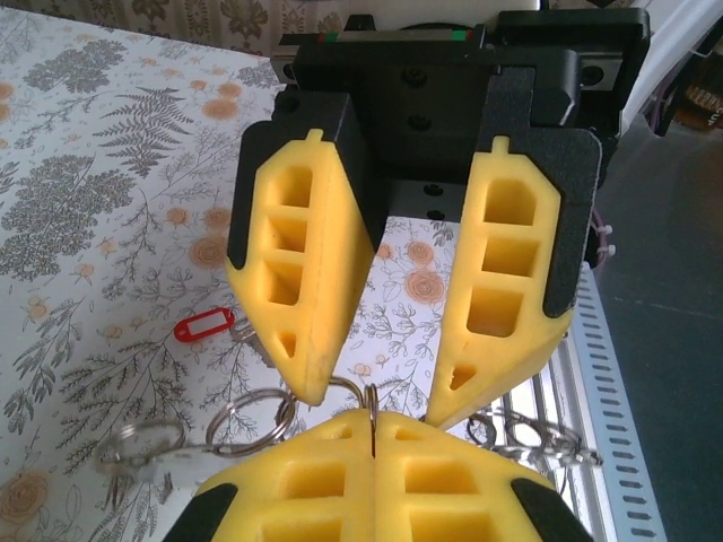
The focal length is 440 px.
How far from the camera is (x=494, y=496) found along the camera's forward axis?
0.060 m

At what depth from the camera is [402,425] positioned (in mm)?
83

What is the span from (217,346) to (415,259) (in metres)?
0.203

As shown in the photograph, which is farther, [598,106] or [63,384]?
[63,384]

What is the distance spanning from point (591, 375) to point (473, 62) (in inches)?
14.56

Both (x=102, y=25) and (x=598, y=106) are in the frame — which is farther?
(x=102, y=25)

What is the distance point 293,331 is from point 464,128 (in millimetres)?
71

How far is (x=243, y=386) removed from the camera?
340 mm

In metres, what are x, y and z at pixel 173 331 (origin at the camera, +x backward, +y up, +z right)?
(-0.357, -0.049, -0.156)

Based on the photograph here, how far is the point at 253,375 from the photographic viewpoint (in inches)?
13.65

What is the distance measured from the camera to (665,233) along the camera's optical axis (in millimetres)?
521

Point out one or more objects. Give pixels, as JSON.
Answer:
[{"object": "keyring", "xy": [372, 404]}]

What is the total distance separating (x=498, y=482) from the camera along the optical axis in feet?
0.207

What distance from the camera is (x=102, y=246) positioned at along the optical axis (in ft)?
1.291

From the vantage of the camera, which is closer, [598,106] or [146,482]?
[598,106]

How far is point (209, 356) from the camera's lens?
0.350m

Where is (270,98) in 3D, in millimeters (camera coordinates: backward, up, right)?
(-557, 220, -120)

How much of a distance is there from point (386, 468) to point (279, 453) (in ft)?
0.060
